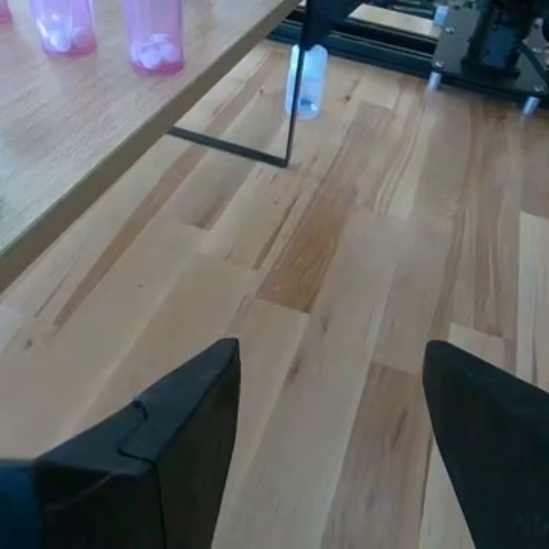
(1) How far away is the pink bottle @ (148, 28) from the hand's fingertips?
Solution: ~16.4 centimeters.
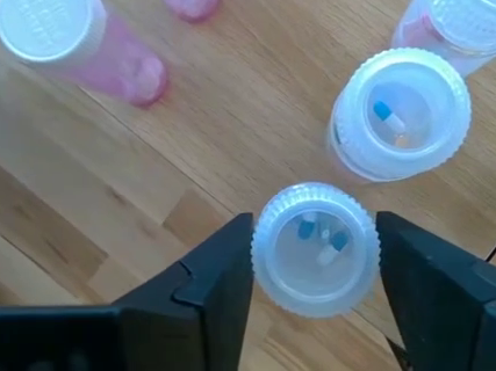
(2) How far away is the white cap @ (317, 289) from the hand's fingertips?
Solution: ~1.9 centimeters.
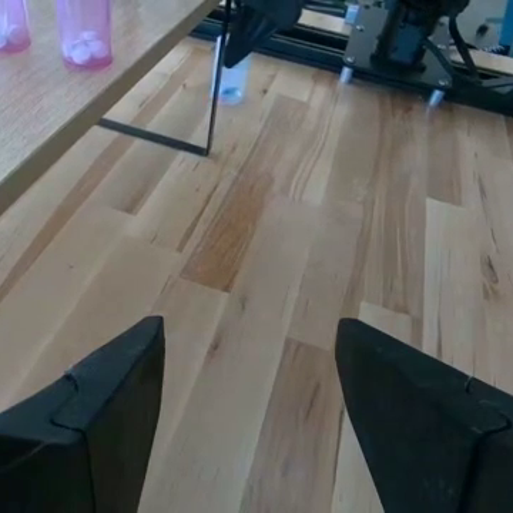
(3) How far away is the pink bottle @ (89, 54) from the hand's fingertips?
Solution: ~16.4 centimeters.
